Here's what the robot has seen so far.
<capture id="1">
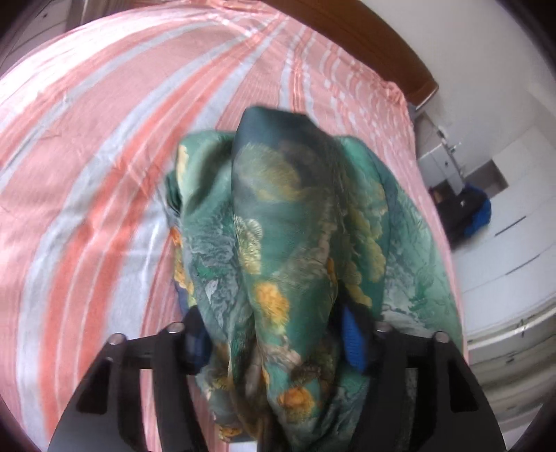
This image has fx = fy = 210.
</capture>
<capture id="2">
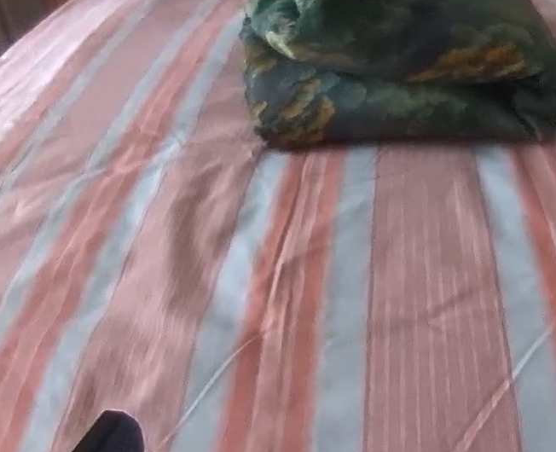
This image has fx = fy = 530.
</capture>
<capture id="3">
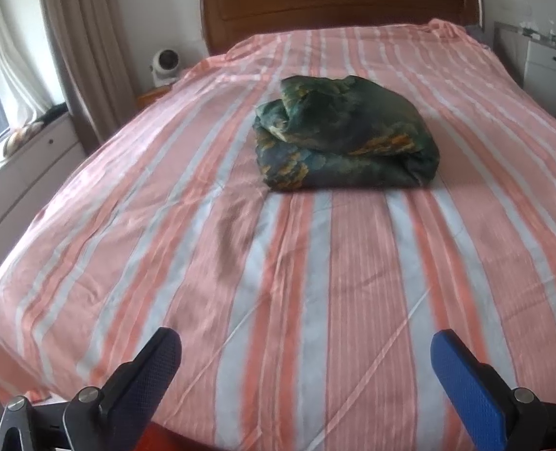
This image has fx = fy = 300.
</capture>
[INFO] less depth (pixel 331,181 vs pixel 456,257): pixel 456,257
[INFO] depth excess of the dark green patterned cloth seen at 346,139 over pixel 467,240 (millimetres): 59
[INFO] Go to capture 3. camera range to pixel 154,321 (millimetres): 327
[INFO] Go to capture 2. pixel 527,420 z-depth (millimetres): 247
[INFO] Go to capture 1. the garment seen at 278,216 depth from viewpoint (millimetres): 80
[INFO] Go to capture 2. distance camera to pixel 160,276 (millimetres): 380
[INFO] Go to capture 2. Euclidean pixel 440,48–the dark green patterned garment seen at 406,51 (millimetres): 26
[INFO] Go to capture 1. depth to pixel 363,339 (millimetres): 73
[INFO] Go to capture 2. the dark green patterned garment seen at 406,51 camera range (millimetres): 386
